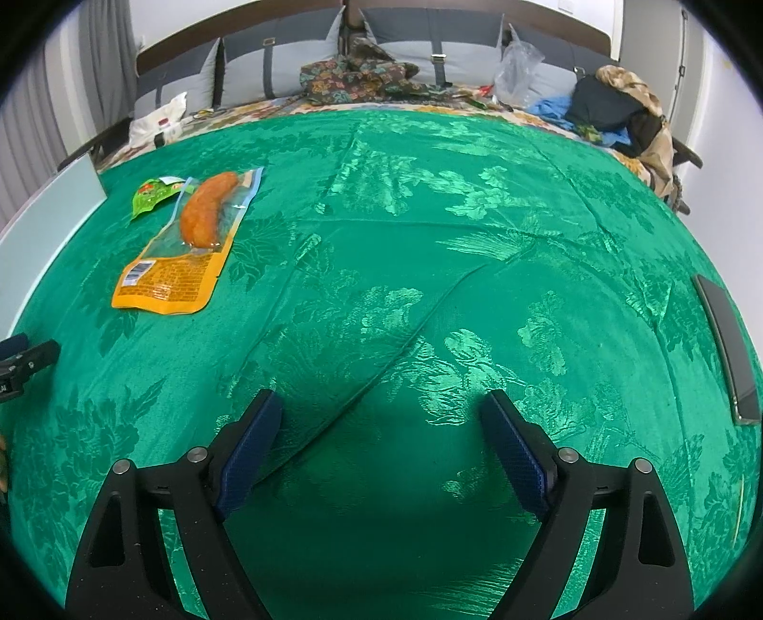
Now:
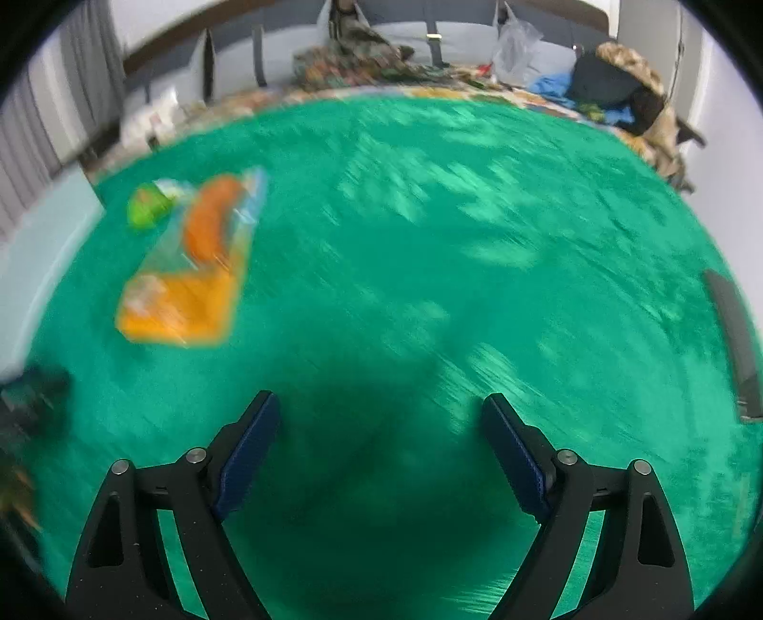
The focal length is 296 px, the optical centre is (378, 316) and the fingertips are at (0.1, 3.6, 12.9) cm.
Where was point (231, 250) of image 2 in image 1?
[226, 238]
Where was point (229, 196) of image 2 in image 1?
[228, 190]
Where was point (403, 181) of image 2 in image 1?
[393, 183]
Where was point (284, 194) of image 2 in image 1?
[279, 190]
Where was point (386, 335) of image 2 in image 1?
[365, 315]
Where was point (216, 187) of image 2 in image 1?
[216, 182]
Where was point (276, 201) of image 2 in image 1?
[271, 196]
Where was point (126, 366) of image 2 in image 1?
[115, 340]
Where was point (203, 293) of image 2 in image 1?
[196, 274]
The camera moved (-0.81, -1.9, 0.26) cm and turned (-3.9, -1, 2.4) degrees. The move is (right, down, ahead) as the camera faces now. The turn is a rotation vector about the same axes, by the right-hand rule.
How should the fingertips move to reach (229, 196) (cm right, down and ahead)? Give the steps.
Same point in image 1: (228, 190)
Lens distortion: too large to triangulate
Estimated depth: about 20.8 cm
Right of the camera: about -12.3 cm
Down from the camera: about -9.9 cm
Offset = (right, down, depth) - fingertips = (-12.3, -9.9, 20.8) - (0.1, 3.6, 12.9) = (-12.4, -13.5, 7.9) cm
Is that point where the fingertips would close? no
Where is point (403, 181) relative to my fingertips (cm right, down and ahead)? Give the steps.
Same point in image 1: (393, 183)
Lens distortion: small
With the camera's turn undone = (393, 183) rotated by (3.9, 1, -2.4) degrees = (393, 157)
Shift in y = 157 - 181 = -24 px
Pixels from centre = 157 - 316 = -159 px
Depth = (focal length * move down - pixels from centre * move ahead) / shift = (296 * (-1.9) - (-159) * 0.26) / (-24) = (-562.4 - (-41.34)) / (-24) = -521.06 / (-24) = 21.7 cm
Right of the camera: about 2.0 cm
Down from the camera: about -10.6 cm
Offset = (right, down, depth) - fingertips = (2.0, -10.6, 21.7) - (0.1, 3.6, 12.9) = (1.9, -14.2, 8.8) cm
Is that point where the fingertips would close? no
